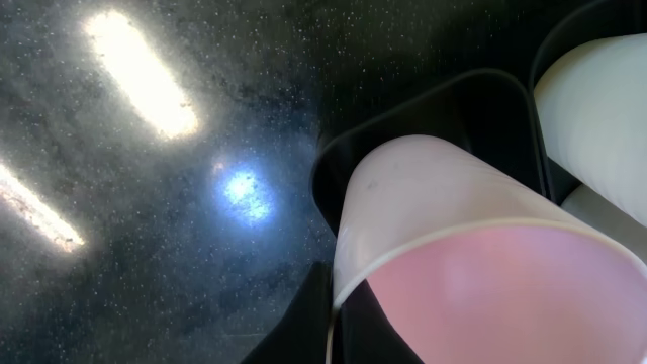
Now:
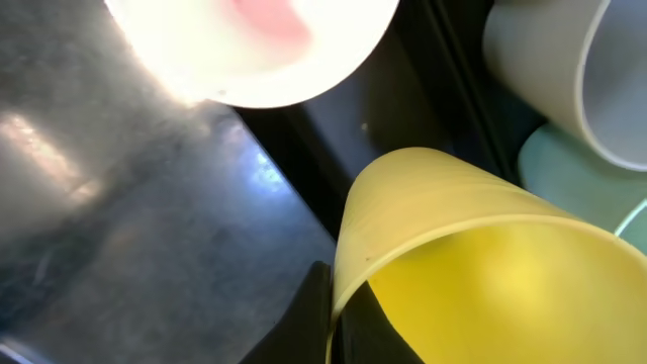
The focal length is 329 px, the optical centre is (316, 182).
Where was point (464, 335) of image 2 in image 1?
out of view
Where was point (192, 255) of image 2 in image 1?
out of view
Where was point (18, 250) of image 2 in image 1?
out of view
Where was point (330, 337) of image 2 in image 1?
on the gripper
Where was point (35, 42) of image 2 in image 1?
[162, 208]
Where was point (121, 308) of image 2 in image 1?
out of view
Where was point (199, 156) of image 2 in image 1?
hidden
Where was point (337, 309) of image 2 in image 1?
on the gripper
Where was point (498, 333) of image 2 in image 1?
out of view
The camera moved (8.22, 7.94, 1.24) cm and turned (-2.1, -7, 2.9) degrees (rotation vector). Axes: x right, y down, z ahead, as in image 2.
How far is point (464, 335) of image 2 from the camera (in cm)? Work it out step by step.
In image 1: out of view, so can't triangulate
Depth ≈ 13.0 cm
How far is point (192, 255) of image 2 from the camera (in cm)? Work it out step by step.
In image 1: out of view, so can't triangulate
Depth ≈ 21.9 cm
